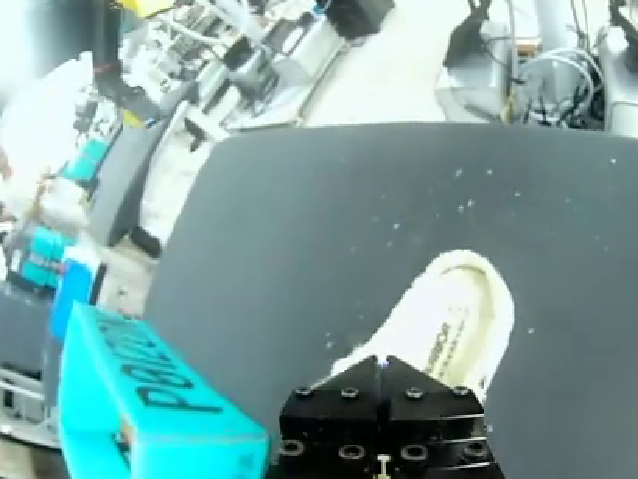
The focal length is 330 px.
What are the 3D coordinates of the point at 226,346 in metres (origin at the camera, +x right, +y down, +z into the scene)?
(-0.122, 0.134, 0.396)

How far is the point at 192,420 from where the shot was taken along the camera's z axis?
27.2 centimetres

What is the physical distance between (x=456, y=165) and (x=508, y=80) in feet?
2.726

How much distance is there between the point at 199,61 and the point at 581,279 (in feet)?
12.119

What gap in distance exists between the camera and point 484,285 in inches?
8.16

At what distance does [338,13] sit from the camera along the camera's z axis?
1802 millimetres

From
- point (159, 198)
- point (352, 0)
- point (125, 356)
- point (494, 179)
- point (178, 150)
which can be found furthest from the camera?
point (178, 150)

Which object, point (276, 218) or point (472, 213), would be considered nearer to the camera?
point (472, 213)

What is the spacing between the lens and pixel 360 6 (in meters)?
1.720

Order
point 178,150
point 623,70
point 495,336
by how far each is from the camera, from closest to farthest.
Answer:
point 495,336 < point 623,70 < point 178,150

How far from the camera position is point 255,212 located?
0.462m

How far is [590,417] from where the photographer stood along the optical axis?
149 millimetres

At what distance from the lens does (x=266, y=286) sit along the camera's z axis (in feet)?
1.278

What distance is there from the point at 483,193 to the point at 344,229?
14.9 centimetres

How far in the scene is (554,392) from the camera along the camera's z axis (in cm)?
17.5

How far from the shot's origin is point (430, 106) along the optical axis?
131.7cm

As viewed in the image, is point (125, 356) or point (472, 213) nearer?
point (472, 213)

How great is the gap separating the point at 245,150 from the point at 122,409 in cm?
45.6

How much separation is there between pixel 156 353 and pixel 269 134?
0.390 metres

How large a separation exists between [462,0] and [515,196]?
7.018 ft

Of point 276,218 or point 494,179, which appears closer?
point 494,179

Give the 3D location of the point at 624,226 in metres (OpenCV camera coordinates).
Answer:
(0.242, -0.012, 0.179)

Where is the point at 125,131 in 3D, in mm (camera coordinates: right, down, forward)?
(-1273, -672, 1766)
